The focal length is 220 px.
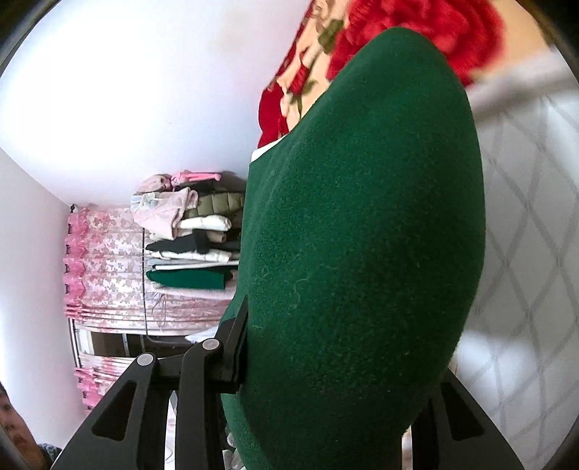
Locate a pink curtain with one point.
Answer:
[105, 260]

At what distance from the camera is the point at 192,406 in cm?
5.1

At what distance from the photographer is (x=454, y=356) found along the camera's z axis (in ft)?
0.937

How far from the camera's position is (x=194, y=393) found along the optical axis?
5.6 centimetres
